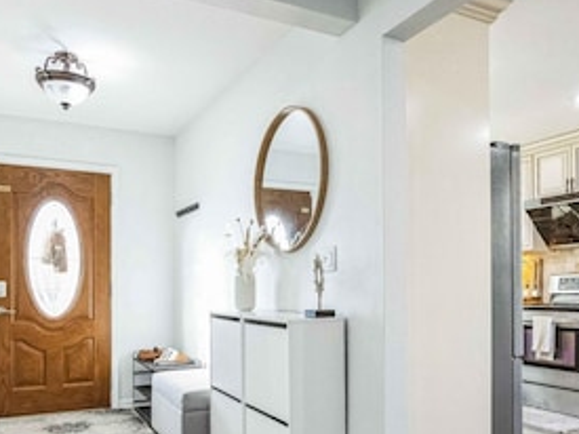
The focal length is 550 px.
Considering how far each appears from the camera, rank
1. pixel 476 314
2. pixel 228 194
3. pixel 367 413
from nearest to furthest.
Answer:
pixel 367 413 < pixel 476 314 < pixel 228 194

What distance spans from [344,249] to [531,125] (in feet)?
10.7

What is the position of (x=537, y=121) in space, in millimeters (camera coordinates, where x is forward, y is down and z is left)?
(5019, -797, -2161)

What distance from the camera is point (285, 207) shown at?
330 cm

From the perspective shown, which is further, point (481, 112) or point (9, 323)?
point (9, 323)

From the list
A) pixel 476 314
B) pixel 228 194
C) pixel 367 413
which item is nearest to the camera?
pixel 367 413

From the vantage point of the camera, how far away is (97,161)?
17.0ft

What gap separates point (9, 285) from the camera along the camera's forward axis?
471 centimetres

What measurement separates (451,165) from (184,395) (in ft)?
6.91

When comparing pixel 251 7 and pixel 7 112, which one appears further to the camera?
pixel 7 112

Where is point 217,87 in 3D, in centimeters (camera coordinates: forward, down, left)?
(427, -94, 55)

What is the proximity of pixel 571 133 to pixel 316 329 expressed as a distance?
13.0 ft

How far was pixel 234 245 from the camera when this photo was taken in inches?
162

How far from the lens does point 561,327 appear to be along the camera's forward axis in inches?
191

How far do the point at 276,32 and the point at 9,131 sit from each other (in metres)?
2.82

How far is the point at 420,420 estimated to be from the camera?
2.54m

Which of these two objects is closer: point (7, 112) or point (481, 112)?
point (481, 112)

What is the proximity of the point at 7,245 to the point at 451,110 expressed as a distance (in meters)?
3.88

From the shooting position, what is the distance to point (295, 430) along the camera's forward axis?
2.38 meters

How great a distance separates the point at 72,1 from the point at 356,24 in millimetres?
1479

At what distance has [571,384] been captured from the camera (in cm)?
471

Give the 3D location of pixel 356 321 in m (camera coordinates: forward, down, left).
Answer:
(2.52, 0.50, -0.31)

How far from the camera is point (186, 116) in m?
4.94
